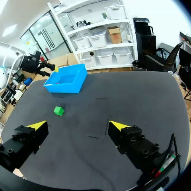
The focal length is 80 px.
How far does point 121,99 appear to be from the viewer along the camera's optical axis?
0.322m

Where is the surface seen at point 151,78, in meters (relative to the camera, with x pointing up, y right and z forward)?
(0.080, 0.282, 0.342)

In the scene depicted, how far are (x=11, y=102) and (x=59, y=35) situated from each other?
3262mm

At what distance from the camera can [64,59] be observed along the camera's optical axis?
2694 millimetres

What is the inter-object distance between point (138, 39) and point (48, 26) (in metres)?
3.473

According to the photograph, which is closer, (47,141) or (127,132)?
(127,132)

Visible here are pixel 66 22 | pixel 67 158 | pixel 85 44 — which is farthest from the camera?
pixel 66 22

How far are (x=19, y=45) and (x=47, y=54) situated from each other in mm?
2102

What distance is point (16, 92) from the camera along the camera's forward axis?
5.974 feet

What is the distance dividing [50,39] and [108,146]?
4.102 meters

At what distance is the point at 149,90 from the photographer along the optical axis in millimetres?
309

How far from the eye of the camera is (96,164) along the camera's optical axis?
190 millimetres

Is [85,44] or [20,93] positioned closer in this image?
[85,44]

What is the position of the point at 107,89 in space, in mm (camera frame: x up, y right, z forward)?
(26, 53, 376)

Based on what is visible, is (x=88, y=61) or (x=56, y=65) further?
(x=56, y=65)

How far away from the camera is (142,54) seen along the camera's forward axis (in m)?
1.202

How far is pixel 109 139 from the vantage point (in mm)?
239

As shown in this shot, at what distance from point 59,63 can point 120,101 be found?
290.3 centimetres

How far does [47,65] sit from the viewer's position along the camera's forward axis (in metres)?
0.319

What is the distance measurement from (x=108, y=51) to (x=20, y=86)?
3371mm

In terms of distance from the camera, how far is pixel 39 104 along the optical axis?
0.435 m

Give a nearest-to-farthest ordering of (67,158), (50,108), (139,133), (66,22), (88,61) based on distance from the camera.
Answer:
(139,133) → (67,158) → (50,108) → (88,61) → (66,22)

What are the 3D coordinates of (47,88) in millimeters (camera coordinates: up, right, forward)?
(39, -285, 451)
